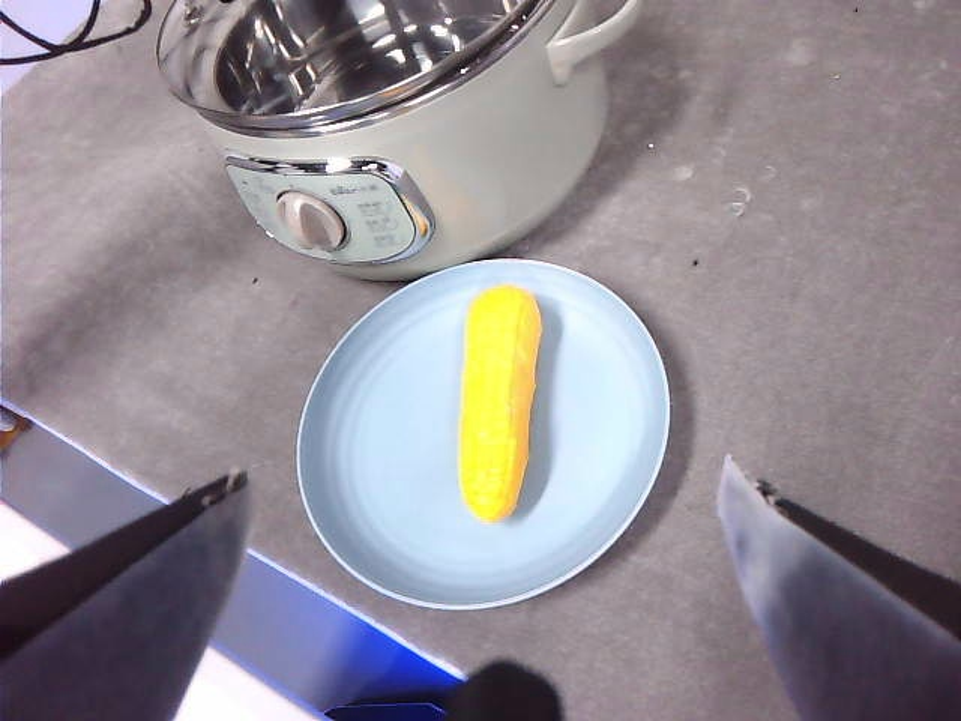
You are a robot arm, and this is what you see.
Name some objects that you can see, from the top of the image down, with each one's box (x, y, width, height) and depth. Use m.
- white electric cooking pot: [158, 0, 482, 279]; 0.334 m
- light blue plate: [297, 260, 373, 348]; 0.390 m
- yellow corn cob: [459, 285, 83, 236]; 0.365 m

